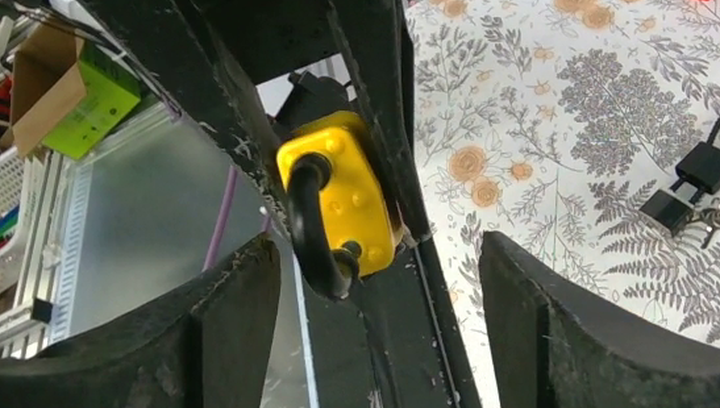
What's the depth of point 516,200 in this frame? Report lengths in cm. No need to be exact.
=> 52
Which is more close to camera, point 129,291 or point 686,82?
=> point 686,82
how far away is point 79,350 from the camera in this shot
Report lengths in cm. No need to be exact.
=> 8
